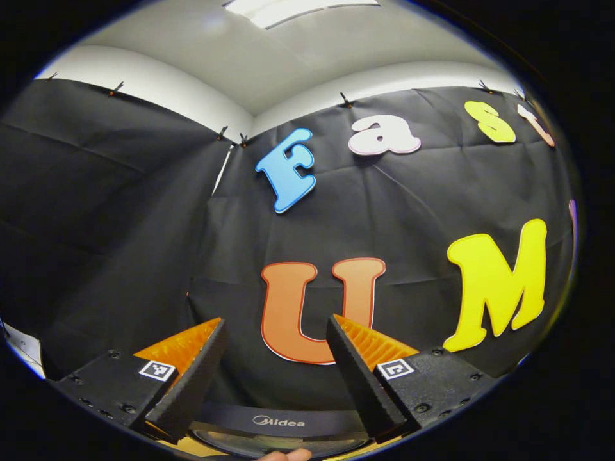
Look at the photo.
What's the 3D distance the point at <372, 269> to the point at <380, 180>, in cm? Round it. 26 centimetres
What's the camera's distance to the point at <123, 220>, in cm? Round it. 45 centimetres
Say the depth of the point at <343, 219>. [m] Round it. 0.51 metres
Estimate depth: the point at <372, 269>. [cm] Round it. 42 centimetres
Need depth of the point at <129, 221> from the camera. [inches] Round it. 19 inches
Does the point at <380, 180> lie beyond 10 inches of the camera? Yes
